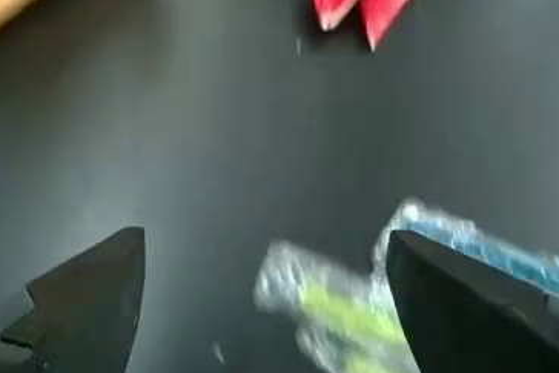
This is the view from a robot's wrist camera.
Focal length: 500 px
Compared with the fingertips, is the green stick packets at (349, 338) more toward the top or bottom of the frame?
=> Bottom.
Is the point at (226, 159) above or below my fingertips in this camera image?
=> Above.
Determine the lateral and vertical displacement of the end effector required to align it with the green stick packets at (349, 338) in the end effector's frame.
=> Right by 4.2 centimetres, down by 8.1 centimetres.
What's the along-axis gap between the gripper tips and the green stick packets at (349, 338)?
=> About 7.3 centimetres.
